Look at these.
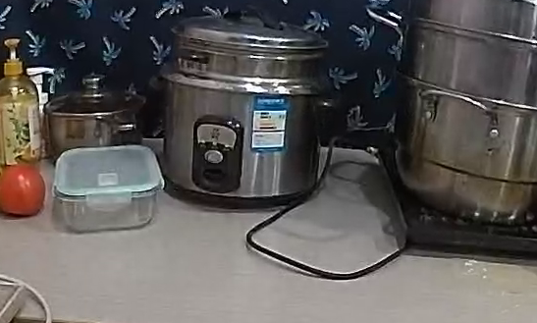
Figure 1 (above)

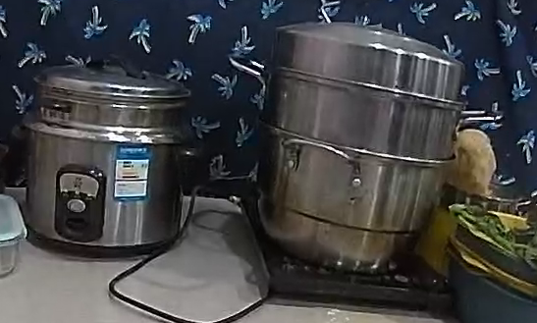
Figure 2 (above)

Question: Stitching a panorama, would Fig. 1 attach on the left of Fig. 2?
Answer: yes

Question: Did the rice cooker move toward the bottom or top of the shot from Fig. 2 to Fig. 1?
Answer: top

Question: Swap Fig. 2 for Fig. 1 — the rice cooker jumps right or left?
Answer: right

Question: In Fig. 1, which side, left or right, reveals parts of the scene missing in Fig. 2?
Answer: left

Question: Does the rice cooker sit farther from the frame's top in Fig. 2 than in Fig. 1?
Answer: yes

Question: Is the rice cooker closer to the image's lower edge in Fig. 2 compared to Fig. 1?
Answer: yes

